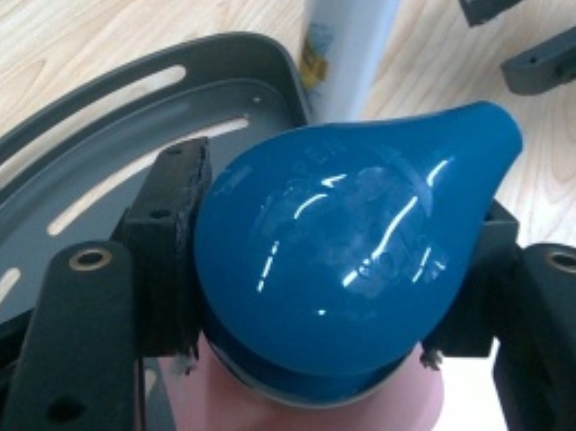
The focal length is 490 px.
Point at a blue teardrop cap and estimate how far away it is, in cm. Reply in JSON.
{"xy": [342, 213], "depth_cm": 7.1}
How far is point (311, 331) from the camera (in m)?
0.067
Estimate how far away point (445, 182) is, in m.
0.076
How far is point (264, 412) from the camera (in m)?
0.083
